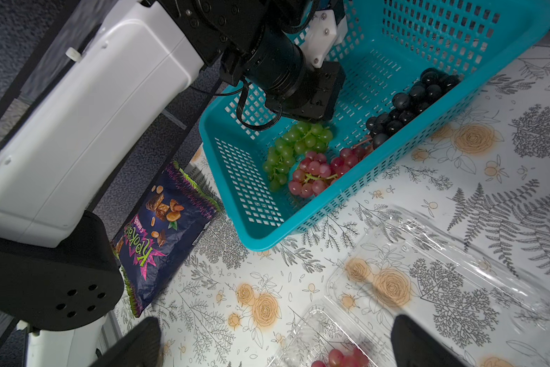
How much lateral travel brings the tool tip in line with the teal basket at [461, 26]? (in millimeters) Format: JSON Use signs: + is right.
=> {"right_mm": 217}
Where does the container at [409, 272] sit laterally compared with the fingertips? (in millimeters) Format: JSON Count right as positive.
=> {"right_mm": 156}
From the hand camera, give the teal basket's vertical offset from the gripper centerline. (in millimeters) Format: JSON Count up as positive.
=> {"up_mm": 127}
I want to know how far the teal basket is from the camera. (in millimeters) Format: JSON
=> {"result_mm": 275}
